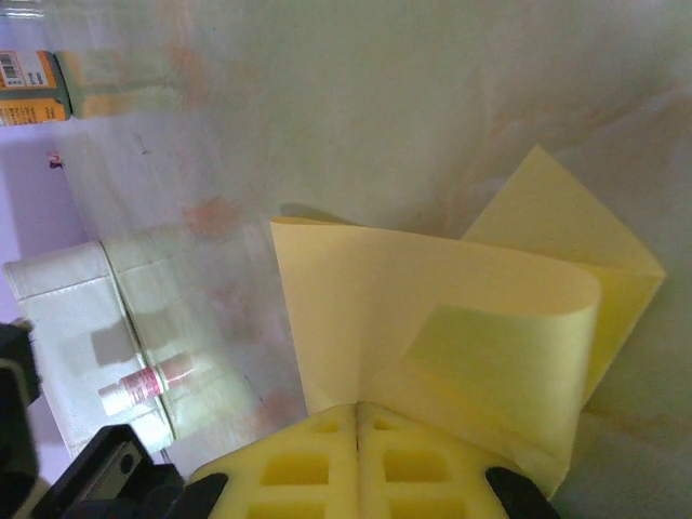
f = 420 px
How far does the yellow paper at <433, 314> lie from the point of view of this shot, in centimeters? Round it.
7 centimeters

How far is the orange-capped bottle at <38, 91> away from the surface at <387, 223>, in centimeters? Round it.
36 centimeters

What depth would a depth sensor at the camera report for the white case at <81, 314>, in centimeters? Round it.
43 centimeters

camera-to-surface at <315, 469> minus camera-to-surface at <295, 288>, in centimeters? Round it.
-3 centimeters

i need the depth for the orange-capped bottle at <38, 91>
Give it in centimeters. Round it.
32 centimeters

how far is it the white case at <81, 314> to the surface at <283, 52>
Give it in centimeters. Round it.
45 centimeters

